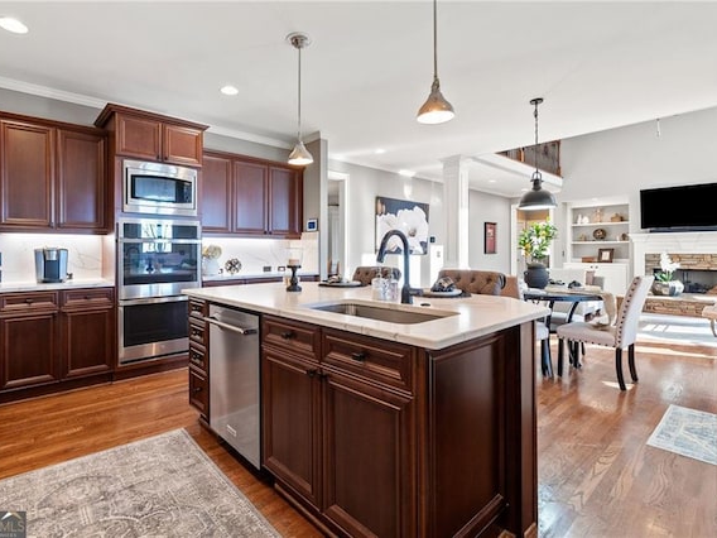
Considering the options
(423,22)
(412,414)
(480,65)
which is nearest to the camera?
(412,414)

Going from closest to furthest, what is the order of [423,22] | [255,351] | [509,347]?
[509,347] < [255,351] < [423,22]

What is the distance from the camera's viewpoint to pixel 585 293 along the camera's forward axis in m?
3.80

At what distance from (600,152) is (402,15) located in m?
7.74

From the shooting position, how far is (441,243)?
7838 millimetres

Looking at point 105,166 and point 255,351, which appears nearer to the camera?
point 255,351

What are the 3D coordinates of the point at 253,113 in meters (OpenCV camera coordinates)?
(-1.16, -1.71, 4.24)

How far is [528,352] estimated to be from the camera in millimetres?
1636

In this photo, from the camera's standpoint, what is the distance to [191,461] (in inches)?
85.4

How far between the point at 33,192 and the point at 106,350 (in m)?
1.48

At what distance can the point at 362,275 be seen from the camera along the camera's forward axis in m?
3.48

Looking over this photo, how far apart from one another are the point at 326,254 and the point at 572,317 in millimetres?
2982

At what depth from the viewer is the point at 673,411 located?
2928 mm

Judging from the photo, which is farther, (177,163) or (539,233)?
(539,233)

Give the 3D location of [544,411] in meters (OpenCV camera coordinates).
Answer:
(1.38, 1.06, 2.93)

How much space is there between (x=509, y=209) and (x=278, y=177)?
6.96 m

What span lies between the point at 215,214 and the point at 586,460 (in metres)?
4.06

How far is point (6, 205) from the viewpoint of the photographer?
313cm

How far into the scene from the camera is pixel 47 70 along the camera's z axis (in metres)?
3.12

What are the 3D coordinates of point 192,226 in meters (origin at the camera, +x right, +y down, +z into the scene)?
(-1.68, -0.43, 3.90)

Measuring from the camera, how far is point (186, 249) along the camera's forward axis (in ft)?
12.7

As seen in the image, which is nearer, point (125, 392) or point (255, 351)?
point (255, 351)

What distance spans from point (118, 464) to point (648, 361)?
491 cm
